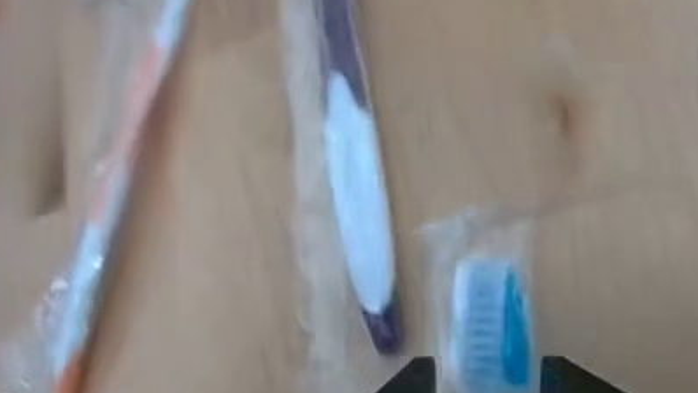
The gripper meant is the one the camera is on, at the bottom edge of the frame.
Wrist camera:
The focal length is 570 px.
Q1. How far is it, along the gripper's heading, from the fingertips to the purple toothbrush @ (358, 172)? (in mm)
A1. About 48 millimetres

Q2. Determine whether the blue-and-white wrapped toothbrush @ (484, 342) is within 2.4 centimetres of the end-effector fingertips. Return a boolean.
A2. True

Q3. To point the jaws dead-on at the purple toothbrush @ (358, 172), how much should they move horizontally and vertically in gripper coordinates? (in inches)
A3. 1.1 inches to the left and 1.2 inches up

